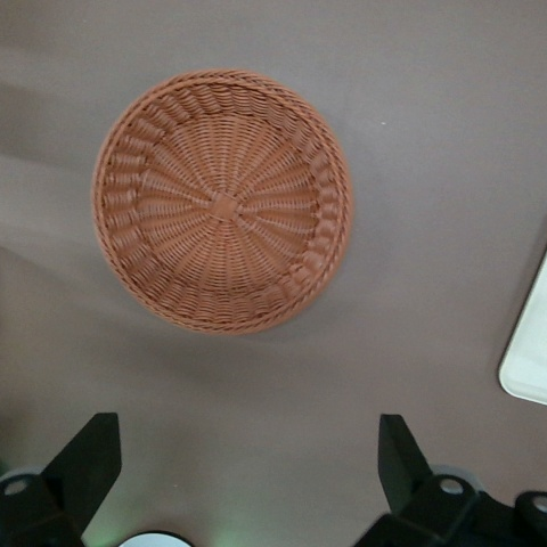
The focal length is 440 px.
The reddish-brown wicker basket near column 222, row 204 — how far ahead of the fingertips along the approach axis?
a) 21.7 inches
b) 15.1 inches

b

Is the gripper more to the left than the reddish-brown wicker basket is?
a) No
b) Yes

a

